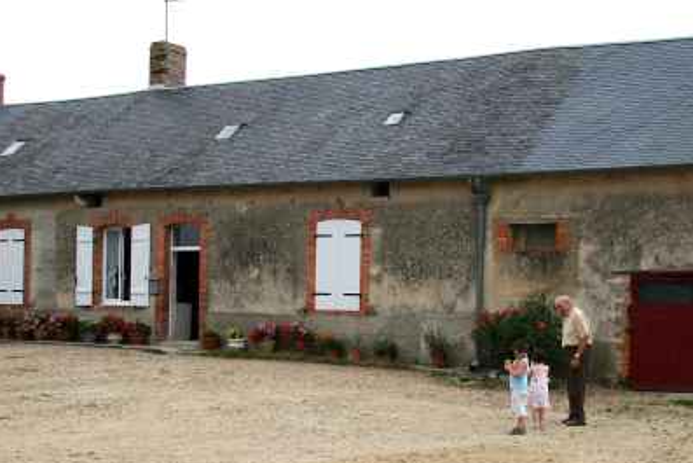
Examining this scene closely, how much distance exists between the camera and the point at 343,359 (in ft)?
58.6

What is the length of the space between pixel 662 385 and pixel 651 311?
3.44ft

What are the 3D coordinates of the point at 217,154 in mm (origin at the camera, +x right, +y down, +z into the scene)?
(-2371, -1409, 20577)

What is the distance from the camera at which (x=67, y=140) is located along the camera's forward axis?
78.0 feet

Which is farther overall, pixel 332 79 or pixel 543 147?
pixel 332 79

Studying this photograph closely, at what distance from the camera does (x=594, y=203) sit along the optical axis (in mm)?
15804

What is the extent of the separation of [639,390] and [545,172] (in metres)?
3.47

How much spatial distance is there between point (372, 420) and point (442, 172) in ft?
21.1

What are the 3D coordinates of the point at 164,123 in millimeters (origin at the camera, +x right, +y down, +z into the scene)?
(-3697, -2203, 22941)

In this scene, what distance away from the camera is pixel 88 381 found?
48.0 ft

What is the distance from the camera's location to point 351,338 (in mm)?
17914

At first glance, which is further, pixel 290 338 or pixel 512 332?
pixel 290 338

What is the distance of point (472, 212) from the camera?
16875mm

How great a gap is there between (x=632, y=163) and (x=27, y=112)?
15948mm

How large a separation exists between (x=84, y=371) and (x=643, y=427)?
26.7ft

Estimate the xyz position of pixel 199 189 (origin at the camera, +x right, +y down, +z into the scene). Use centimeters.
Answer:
(-256, -73, 1957)

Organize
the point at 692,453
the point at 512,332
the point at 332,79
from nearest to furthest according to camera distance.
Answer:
the point at 692,453 < the point at 512,332 < the point at 332,79

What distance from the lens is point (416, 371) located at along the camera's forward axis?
1667cm

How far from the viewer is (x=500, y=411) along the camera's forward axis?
41.0ft

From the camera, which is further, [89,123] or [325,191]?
[89,123]

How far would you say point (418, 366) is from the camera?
17.1m

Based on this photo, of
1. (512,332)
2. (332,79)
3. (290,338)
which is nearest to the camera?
(512,332)

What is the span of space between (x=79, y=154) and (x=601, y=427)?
572 inches
